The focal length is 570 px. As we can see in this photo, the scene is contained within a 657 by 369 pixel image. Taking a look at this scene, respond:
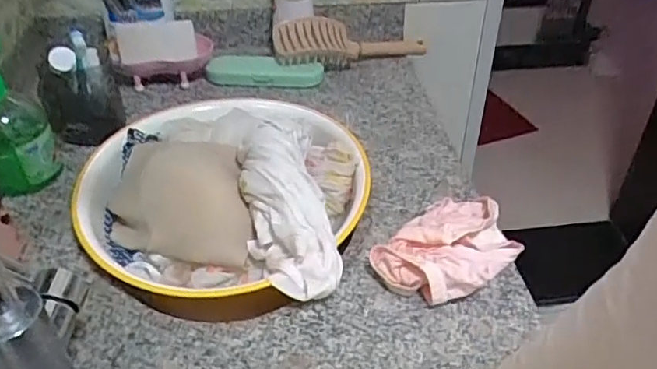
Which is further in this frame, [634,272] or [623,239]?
[623,239]

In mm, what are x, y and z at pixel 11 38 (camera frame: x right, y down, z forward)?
(-407, -188, 758)

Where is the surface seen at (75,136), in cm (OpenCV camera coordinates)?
(-30.2, -5.7, 70.0)

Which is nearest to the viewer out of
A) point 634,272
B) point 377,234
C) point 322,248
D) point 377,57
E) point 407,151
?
point 634,272

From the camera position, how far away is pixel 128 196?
60.5 cm

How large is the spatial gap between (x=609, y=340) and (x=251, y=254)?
1.242 ft

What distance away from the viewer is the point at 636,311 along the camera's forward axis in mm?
227

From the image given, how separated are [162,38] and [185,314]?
15.61 inches

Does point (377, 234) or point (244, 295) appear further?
point (377, 234)

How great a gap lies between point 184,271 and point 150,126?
197 mm

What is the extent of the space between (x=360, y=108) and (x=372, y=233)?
9.14 inches

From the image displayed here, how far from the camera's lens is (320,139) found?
26.42 inches

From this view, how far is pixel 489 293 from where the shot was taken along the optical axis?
1.722 ft

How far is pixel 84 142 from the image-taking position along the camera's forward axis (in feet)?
2.32

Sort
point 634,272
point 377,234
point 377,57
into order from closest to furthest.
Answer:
point 634,272 → point 377,234 → point 377,57

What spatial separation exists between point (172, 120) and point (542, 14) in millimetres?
1884

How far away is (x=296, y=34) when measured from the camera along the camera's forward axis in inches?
31.81

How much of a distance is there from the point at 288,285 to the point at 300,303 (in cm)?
2.0

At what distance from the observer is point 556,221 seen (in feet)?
8.79

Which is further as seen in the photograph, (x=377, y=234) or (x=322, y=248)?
(x=377, y=234)

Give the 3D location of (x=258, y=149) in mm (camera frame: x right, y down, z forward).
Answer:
(-70, -35, 580)

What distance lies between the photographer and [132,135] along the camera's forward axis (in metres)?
0.66

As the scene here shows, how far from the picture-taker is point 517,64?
2.21 meters
